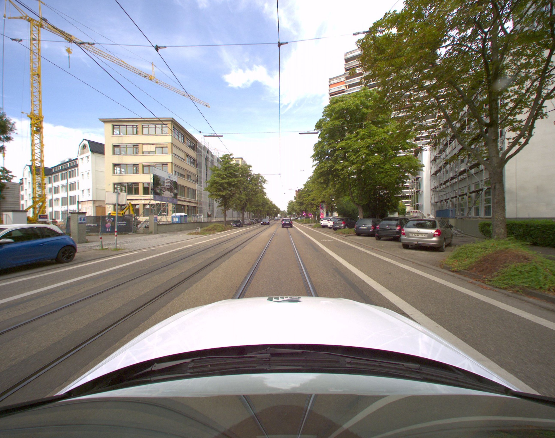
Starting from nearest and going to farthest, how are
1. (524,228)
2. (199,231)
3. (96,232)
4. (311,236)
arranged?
(524,228), (311,236), (96,232), (199,231)

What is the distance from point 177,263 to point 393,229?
469 inches

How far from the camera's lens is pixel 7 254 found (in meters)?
6.05

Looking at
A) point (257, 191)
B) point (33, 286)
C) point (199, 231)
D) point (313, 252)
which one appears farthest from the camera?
point (257, 191)

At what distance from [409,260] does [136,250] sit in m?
12.8

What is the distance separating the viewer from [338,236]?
662 inches

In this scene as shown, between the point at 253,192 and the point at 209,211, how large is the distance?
64.2 ft

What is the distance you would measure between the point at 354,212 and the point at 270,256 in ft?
99.9

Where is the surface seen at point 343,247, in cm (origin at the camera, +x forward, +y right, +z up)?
(1060, 316, -149)

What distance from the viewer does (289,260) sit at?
23.6 feet

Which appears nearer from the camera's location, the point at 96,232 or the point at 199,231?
the point at 96,232

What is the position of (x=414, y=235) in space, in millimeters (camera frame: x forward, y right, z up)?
(9222, 5900, -764)

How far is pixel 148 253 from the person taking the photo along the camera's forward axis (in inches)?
379

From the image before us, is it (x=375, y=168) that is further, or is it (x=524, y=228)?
(x=375, y=168)

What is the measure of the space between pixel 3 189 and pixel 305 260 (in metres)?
42.9

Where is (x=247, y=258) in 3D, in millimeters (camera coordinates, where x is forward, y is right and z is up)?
(7801, -1269, -1499)

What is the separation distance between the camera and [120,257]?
8.73 m

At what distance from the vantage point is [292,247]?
10.4m

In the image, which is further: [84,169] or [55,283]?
[84,169]

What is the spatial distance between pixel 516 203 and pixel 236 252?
1726cm

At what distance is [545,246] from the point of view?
945cm

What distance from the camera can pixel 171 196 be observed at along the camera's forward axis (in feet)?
81.9

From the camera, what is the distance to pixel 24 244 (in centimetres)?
647
